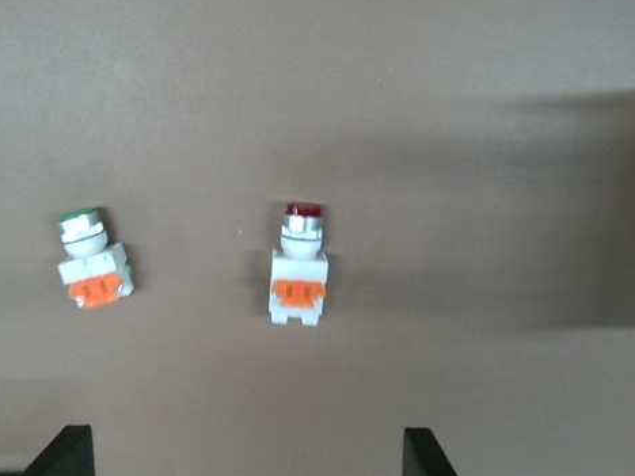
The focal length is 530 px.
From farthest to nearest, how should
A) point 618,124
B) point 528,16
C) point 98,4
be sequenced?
point 618,124 > point 528,16 > point 98,4

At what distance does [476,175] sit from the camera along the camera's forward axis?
14.89 inches

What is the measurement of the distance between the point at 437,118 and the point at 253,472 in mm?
305

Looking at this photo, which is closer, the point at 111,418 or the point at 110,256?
the point at 110,256

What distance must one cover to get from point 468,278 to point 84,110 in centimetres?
29.4

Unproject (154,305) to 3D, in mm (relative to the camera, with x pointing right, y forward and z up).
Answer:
(-119, 374, -49)

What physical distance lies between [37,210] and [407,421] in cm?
31.9

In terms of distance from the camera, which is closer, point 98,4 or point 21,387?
point 98,4

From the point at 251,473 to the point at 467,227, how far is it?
256 mm

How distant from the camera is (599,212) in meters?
0.40

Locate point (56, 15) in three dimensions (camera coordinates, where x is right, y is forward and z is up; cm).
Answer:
(-16.4, 32.4, 14.0)

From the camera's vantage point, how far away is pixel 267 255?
37.5 cm

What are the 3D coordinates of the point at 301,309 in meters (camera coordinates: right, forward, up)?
(-0.011, 0.359, -0.049)

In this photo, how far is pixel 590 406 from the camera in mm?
432

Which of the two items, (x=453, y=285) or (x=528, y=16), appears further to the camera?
(x=453, y=285)

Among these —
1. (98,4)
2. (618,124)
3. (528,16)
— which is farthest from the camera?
(618,124)

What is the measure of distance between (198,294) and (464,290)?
19.6 cm

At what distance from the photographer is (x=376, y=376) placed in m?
0.41

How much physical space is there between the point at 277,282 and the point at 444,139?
151 mm

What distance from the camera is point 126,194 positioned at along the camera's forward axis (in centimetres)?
35.4

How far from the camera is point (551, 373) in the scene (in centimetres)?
42.2

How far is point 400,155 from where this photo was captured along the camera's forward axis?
0.37 m

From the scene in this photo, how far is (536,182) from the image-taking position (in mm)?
384
